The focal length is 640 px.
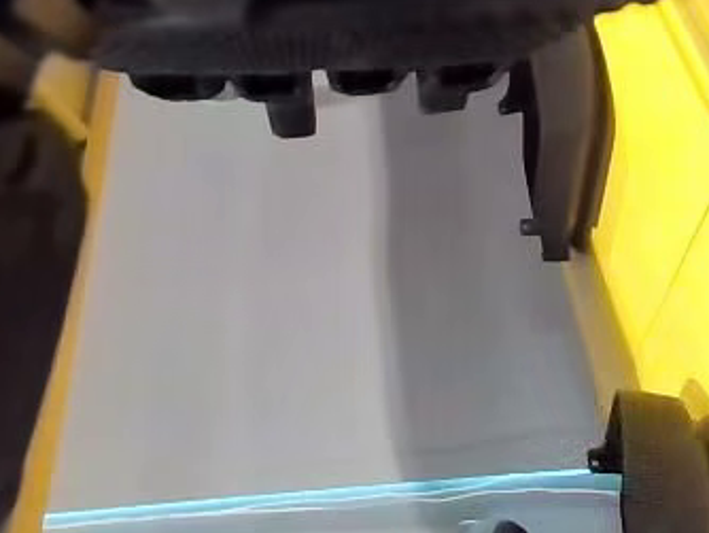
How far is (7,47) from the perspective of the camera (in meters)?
0.063

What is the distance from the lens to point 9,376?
0.068 metres

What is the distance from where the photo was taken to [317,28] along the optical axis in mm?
65

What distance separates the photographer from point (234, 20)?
6.3 cm

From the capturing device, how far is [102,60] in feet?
0.230

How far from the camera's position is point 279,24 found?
64 mm

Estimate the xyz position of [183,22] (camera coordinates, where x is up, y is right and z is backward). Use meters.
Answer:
(0.026, -0.018, -0.063)

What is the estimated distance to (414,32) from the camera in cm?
6.7

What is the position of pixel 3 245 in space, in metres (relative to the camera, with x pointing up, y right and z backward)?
(0.002, -0.036, -0.062)

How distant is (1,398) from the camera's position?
68 mm

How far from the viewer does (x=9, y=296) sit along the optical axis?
0.065 m
